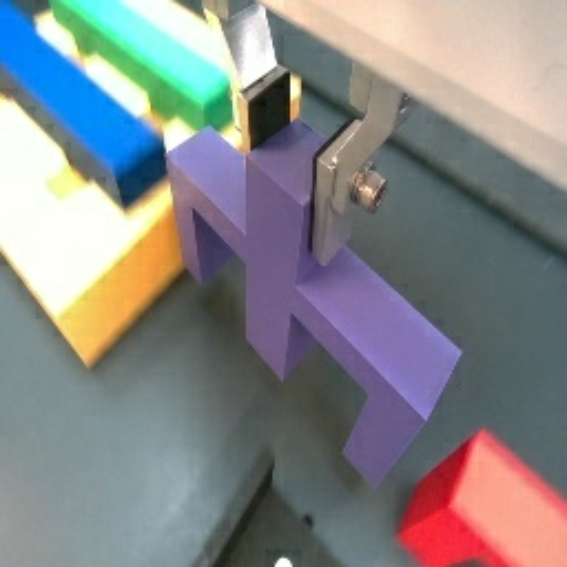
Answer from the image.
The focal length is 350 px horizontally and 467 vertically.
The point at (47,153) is 5 cm above the work surface.
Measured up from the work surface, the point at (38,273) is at 5 cm.
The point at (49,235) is 5 cm above the work surface.
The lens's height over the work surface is 22 cm.
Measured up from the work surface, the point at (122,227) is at 5 cm.
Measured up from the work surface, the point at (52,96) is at 8 cm.
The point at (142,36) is 8 cm above the work surface.
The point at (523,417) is 0 cm above the work surface.
